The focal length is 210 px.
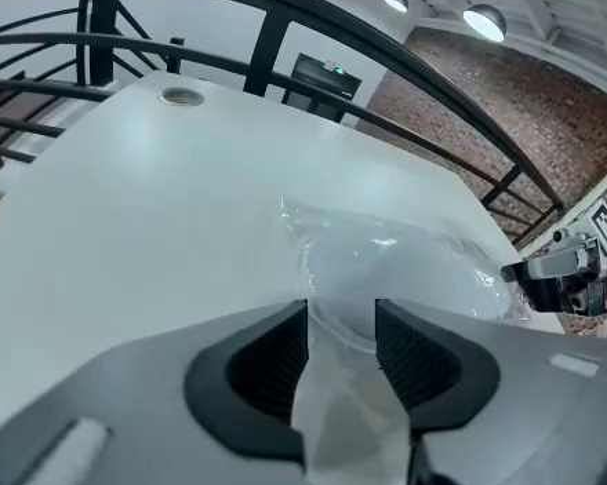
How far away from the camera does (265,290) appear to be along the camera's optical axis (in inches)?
5.86

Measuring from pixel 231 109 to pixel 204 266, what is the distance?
0.253m

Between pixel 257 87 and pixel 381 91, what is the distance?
19.801ft

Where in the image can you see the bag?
[384, 259]

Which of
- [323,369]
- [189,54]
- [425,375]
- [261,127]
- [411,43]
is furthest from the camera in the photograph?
[411,43]

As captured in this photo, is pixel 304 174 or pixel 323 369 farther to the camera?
pixel 304 174

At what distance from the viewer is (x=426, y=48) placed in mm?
2963

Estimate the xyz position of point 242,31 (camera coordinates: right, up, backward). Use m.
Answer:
(-1.391, 3.900, -2.751)

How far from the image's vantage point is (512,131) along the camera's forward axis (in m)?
1.726

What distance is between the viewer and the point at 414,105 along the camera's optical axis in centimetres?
351.2

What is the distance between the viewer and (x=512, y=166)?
1819 millimetres

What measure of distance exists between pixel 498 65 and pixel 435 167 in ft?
12.654

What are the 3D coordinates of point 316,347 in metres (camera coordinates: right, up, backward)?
(0.007, -0.070, -0.136)

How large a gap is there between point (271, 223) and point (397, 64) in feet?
1.987

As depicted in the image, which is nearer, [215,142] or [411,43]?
[215,142]

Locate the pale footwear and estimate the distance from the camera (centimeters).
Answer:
(357, 273), 17.6 centimeters

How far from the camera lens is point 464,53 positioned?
7.059ft

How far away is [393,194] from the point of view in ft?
0.950

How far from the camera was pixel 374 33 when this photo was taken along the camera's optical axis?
0.344 meters
